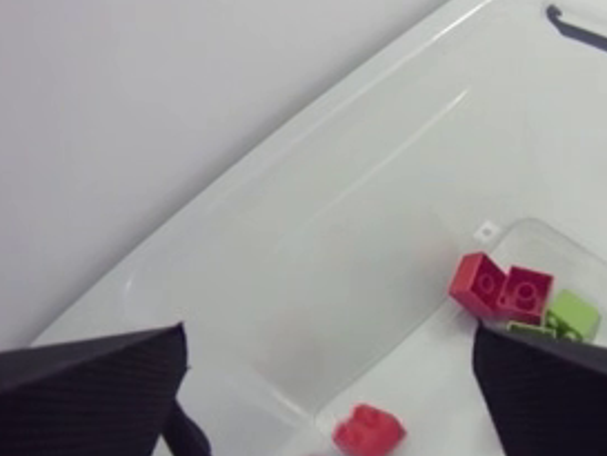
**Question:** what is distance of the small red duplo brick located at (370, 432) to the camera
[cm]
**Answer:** 28.7 centimeters from the camera.

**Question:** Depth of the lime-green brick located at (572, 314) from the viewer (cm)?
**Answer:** Somewhere near 27.0 centimeters.

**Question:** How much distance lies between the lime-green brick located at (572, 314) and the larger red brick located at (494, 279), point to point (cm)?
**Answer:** I get 6.2 centimeters.

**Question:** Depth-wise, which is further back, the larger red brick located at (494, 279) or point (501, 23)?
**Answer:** I'd go with the larger red brick located at (494, 279).

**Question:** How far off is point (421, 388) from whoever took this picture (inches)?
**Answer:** The depth is 12.4 inches.

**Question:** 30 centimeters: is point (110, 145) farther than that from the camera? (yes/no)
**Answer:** yes

